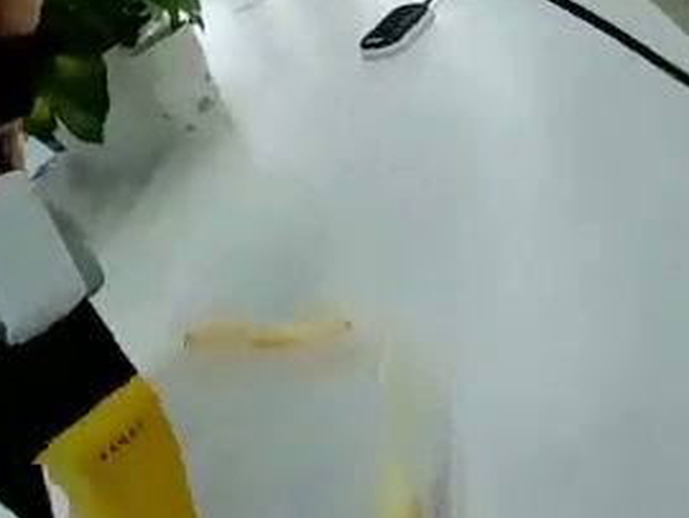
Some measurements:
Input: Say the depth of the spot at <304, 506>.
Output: 208 millimetres
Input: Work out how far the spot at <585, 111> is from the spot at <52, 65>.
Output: 428 millimetres
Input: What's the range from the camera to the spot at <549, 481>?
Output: 181 millimetres
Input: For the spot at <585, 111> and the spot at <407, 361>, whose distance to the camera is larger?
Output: the spot at <585, 111>
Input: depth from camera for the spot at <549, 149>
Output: 326 millimetres
